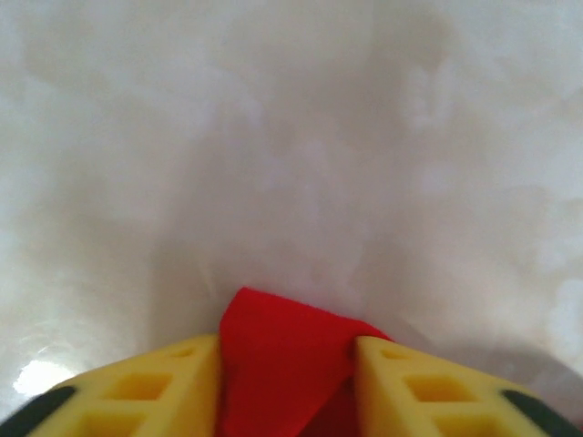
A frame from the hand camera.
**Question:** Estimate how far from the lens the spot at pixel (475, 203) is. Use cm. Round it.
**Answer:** ~10 centimetres

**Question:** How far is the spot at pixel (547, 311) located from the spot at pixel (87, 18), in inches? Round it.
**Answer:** ~6 inches

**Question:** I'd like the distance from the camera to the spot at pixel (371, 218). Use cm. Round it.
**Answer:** ~9 centimetres

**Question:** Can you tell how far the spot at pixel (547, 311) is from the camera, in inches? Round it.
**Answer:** ~4 inches

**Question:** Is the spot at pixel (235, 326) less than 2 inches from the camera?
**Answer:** No

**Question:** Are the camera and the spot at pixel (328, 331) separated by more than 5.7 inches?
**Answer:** No

